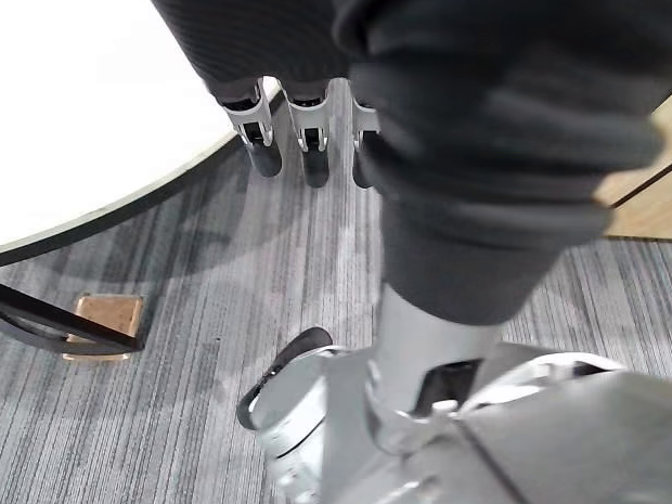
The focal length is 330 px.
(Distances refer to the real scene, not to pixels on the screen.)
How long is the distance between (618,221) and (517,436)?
673mm

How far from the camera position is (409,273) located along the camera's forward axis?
68 mm

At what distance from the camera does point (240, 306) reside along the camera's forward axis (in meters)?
0.609

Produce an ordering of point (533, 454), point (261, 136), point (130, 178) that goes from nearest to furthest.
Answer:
point (533, 454)
point (261, 136)
point (130, 178)

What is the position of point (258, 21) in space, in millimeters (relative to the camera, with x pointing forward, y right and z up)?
(71, -16, 48)

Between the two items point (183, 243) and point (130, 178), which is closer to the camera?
point (130, 178)

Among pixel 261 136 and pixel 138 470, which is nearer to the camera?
pixel 261 136

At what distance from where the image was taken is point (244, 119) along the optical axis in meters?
0.147

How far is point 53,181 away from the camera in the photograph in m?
0.288

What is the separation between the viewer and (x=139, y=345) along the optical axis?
0.579 metres

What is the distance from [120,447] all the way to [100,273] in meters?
0.306

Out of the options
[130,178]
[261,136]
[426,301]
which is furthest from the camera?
[130,178]

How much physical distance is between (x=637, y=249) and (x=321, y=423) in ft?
2.479

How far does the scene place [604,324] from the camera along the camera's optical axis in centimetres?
55.8

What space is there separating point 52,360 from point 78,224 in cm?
45.1

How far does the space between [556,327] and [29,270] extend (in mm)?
972

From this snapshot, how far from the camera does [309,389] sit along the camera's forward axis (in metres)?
0.198

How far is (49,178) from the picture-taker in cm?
28.9

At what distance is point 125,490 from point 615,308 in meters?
0.872

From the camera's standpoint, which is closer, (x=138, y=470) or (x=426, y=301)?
(x=426, y=301)

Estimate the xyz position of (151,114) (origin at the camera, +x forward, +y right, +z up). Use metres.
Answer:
(0.322, -0.174, 0.130)

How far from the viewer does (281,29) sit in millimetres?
72

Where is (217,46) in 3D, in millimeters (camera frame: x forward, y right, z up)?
(79, -27, 48)
